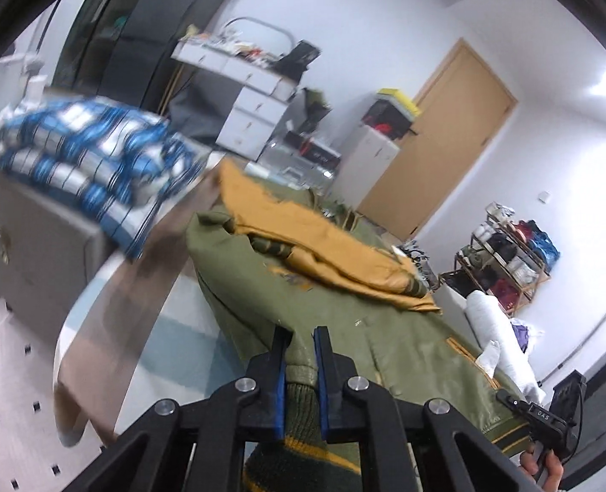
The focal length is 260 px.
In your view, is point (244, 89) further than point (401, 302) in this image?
Yes

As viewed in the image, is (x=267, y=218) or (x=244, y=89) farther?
(x=244, y=89)

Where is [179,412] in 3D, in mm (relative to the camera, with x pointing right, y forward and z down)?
(-38, 62, 50)

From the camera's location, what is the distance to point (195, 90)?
1.726 meters

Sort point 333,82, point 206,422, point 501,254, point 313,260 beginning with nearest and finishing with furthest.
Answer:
1. point 206,422
2. point 313,260
3. point 501,254
4. point 333,82

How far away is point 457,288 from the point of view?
1.603m

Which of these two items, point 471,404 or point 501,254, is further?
point 501,254

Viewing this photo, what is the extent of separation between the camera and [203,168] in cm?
45.8

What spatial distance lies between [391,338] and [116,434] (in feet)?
1.197

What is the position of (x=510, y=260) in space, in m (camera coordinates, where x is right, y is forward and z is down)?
(1.300, 1.260, 0.055)

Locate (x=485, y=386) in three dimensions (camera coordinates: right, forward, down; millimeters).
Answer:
(283, 286, 207)

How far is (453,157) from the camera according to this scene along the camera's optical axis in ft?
7.085

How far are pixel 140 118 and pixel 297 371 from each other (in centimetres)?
33.4

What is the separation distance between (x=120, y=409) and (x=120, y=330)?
0.071 meters

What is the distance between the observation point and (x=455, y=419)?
54mm

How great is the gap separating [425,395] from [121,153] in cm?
45.6

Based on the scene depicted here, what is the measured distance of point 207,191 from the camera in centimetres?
43.2

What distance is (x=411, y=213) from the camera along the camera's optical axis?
98.77 inches

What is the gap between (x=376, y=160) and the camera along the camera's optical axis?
5.635 ft

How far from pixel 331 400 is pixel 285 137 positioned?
5.634 ft

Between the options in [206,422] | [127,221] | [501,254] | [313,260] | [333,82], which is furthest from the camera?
[333,82]

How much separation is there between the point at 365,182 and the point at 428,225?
117.6cm

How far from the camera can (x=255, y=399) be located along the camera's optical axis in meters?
0.071
